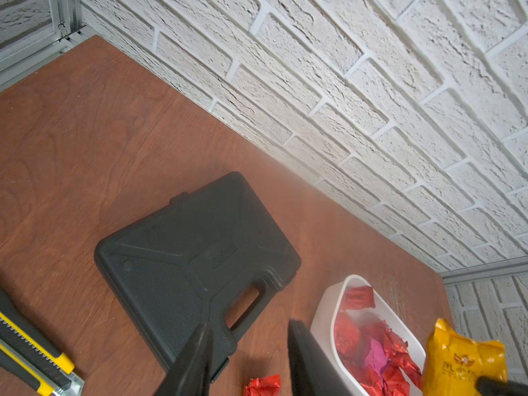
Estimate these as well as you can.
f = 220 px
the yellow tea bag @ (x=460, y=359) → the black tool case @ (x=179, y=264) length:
362 millimeters
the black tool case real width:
227 millimeters
